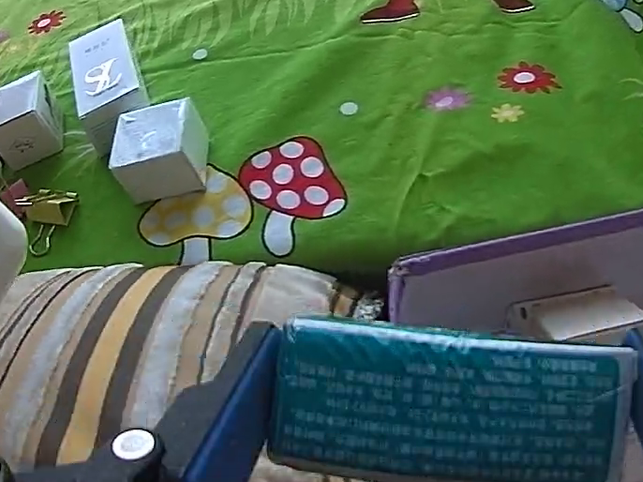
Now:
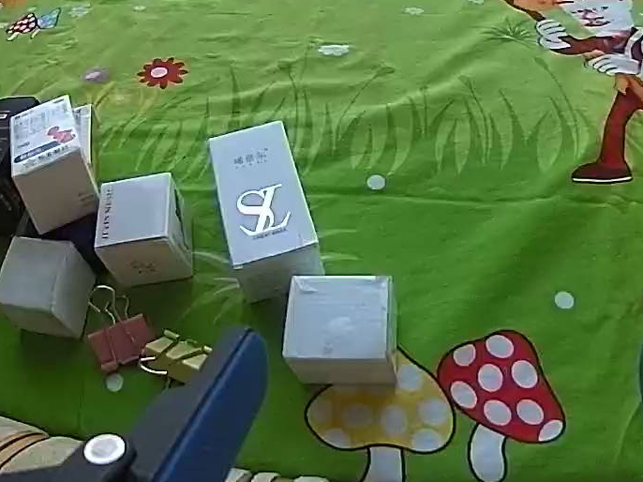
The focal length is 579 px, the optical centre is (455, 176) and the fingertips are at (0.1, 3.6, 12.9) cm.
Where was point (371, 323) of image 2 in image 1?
[173, 133]
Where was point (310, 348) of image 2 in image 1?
[126, 159]
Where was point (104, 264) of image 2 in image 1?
out of view
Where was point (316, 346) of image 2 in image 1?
[130, 157]
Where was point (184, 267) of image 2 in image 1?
[55, 143]
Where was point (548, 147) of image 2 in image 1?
[345, 4]
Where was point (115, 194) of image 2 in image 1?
[1, 95]
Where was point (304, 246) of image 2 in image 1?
[129, 91]
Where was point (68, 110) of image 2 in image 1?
out of view
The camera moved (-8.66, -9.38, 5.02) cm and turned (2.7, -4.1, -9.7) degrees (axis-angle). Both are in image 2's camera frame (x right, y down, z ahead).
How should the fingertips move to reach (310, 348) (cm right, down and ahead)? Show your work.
Match in image 1: (126, 159)
Lens distortion: too large to triangulate
Depth ≈ 22.4 cm
Right of the camera ≈ -5.9 cm
Down from the camera ≈ 7.0 cm
From the fingertips = (right, down, depth) - fingertips = (-5.9, 7.0, 22.4) - (0.1, 3.6, 12.9) = (-6.0, 3.4, 9.5) cm
Would closing now pinch that exact spot? no
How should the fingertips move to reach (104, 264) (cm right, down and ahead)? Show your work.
Match in image 1: out of view, so can't triangulate
Depth ≈ 26.6 cm
Right of the camera ≈ -18.8 cm
Down from the camera ≈ 4.8 cm
From the fingertips = (right, down, depth) - fingertips = (-18.8, 4.8, 26.6) - (0.1, 3.6, 12.9) = (-18.9, 1.2, 13.7) cm
Would closing now pinch that exact spot? no
